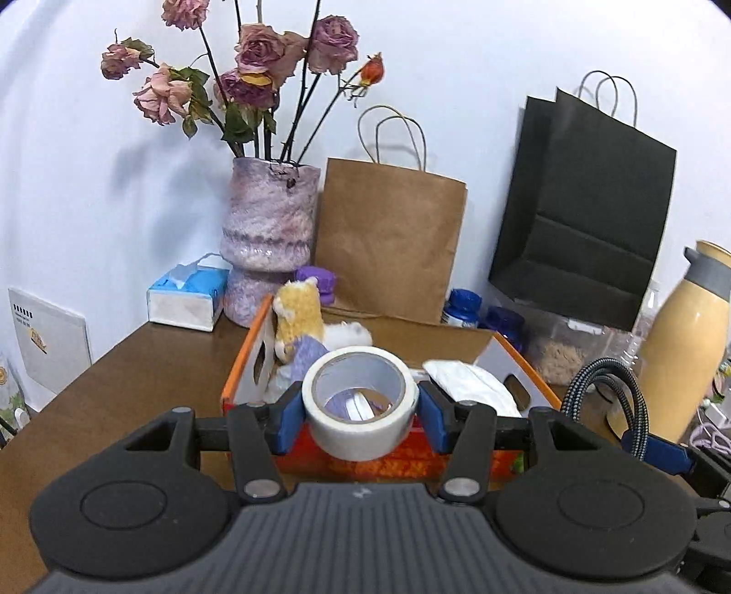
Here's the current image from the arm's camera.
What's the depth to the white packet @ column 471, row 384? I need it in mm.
320
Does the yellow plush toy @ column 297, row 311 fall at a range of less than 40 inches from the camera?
Yes.
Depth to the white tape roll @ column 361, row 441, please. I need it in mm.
121
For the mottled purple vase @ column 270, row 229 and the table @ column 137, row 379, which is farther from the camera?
mottled purple vase
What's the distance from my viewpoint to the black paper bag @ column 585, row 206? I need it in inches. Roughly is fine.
16
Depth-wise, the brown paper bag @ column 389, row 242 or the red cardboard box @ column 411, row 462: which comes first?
red cardboard box
